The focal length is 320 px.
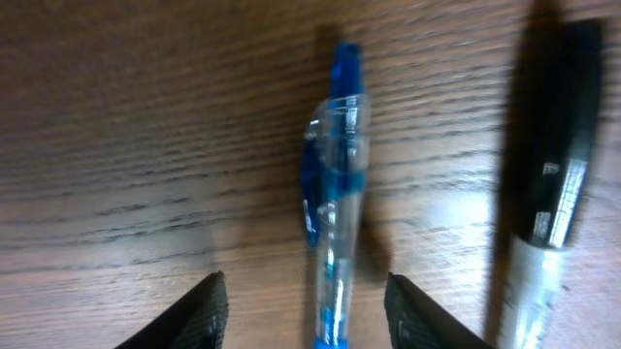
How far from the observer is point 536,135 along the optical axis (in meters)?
0.077

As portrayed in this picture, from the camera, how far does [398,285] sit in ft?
0.275

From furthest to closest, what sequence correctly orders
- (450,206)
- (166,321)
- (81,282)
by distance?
(81,282), (450,206), (166,321)

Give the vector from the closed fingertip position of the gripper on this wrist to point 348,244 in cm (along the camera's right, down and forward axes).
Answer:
(1.2, -1.5, -0.6)

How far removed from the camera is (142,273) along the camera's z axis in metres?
0.108

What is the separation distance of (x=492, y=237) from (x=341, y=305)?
0.162ft

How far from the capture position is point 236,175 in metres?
0.089

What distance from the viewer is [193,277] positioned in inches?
4.21

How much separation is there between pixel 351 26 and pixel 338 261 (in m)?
0.062

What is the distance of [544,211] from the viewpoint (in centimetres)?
7.7

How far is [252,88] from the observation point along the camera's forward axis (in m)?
0.079

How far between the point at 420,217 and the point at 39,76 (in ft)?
0.360

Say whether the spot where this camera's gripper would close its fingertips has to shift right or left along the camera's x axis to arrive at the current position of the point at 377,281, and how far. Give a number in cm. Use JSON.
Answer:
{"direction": "right", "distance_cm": 2.3}

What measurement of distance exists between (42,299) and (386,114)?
140 millimetres

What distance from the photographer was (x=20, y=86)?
0.083m

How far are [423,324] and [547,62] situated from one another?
0.065 metres

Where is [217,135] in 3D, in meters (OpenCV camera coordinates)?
(-0.024, -0.010, 0.085)

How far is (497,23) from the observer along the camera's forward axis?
0.069 meters

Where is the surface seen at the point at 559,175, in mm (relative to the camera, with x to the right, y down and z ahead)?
(59, 1, 73)

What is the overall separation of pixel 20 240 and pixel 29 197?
20 millimetres

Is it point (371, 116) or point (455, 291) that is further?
point (455, 291)

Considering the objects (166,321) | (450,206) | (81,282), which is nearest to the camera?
(166,321)

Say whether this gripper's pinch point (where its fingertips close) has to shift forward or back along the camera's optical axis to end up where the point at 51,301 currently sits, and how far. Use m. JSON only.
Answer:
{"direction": "forward", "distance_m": 0.023}

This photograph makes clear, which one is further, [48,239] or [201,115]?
[48,239]

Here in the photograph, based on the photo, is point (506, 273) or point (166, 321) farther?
point (506, 273)

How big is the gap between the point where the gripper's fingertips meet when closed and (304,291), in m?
0.012

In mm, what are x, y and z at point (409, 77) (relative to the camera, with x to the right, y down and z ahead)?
(24, -23, 75)
